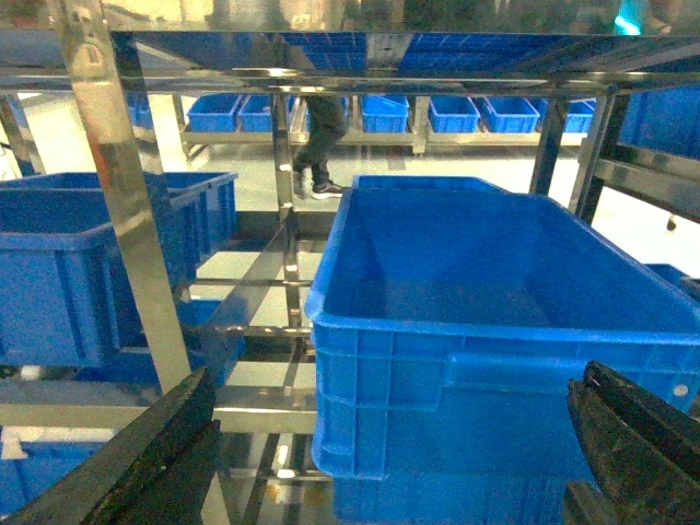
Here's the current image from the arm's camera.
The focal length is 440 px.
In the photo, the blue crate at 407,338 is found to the right of the gripper.
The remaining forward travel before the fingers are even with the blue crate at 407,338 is 0.18m.
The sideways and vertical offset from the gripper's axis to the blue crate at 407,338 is 0.03m to the right and 0.14m down.
